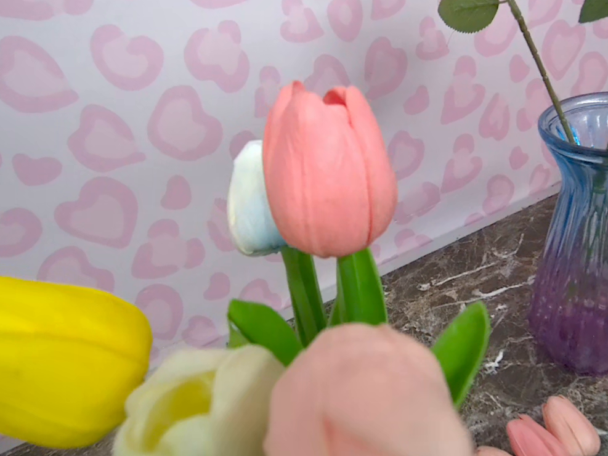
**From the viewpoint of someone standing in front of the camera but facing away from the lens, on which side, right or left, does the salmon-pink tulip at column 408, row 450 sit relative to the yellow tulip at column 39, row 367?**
right

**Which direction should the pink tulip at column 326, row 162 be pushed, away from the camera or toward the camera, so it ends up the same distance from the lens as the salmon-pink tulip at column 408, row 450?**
toward the camera

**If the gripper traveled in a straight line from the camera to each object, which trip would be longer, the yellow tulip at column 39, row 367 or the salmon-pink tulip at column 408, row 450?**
the yellow tulip

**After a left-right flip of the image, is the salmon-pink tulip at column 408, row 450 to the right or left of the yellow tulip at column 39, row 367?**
left

